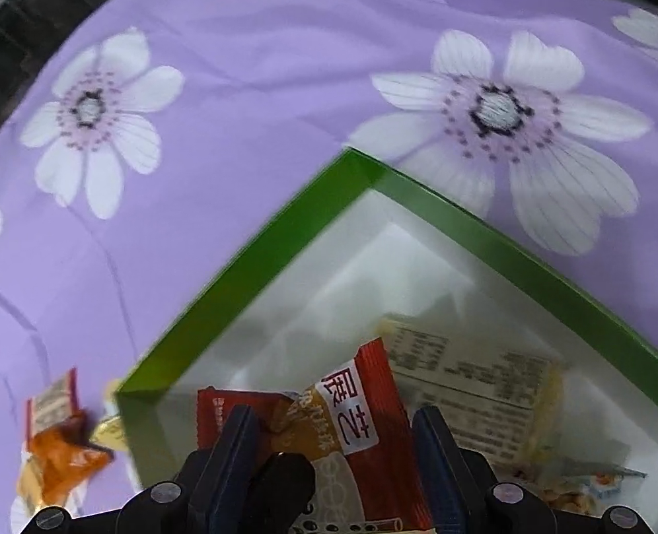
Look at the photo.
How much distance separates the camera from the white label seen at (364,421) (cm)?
Approx. 11.9 centimetres
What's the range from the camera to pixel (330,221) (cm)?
Approx. 23.7 centimetres
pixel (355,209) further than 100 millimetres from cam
Yes
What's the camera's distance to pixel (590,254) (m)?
Approx. 0.201 metres
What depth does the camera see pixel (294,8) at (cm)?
Approx. 39.9 centimetres
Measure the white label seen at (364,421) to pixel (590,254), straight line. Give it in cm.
Approx. 17.2 centimetres
